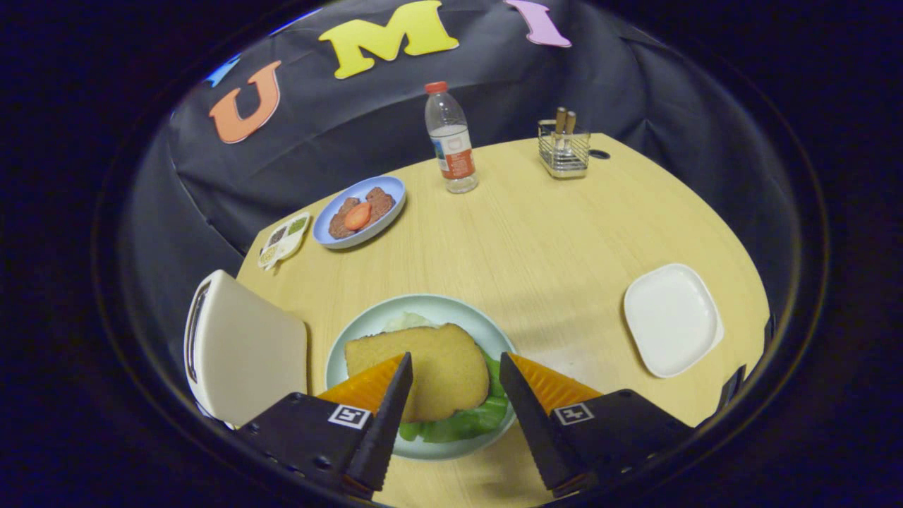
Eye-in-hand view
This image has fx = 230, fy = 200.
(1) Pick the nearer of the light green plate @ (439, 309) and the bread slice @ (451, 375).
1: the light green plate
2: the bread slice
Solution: 2: the bread slice
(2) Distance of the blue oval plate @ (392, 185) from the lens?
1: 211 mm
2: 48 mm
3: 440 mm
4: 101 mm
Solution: 3: 440 mm
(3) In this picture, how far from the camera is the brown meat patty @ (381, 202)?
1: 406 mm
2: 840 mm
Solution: 1: 406 mm
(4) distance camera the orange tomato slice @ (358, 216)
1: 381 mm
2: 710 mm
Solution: 1: 381 mm
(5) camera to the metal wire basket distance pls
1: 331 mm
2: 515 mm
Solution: 1: 331 mm
